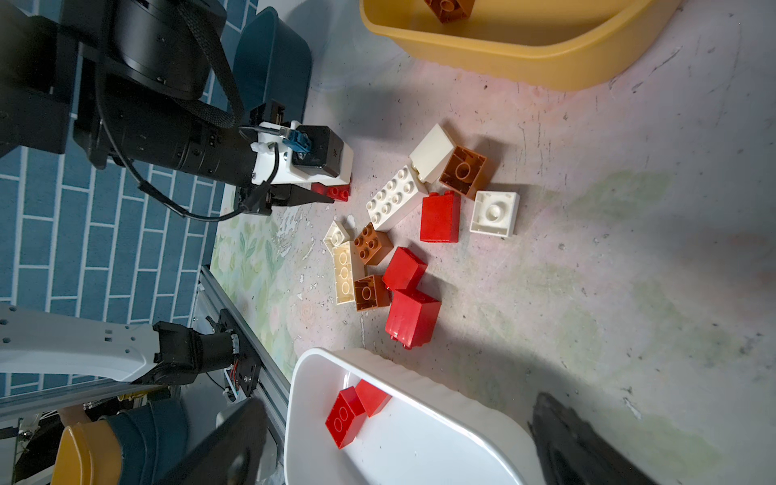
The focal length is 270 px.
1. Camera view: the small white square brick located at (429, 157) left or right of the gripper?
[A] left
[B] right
[B]
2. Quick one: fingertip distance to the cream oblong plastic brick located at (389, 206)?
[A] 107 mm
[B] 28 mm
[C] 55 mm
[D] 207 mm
[D]
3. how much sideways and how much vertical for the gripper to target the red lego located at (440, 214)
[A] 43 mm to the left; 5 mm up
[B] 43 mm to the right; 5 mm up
[B]
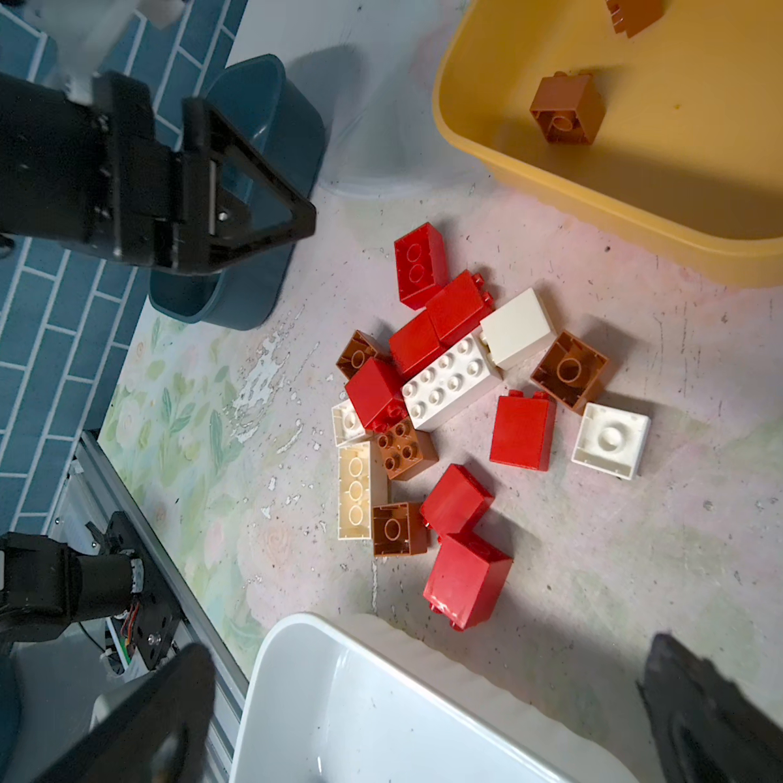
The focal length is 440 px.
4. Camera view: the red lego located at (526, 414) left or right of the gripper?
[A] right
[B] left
[A]
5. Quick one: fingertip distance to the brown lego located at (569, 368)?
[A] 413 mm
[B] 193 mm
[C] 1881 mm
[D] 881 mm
[B]
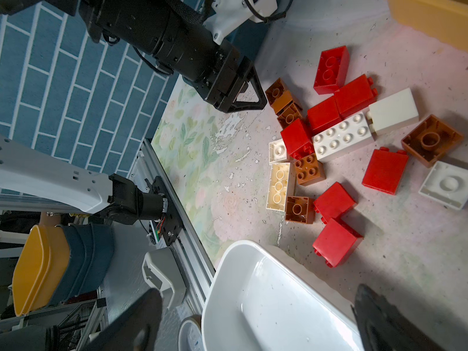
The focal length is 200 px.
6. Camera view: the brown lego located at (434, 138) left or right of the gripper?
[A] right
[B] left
[A]
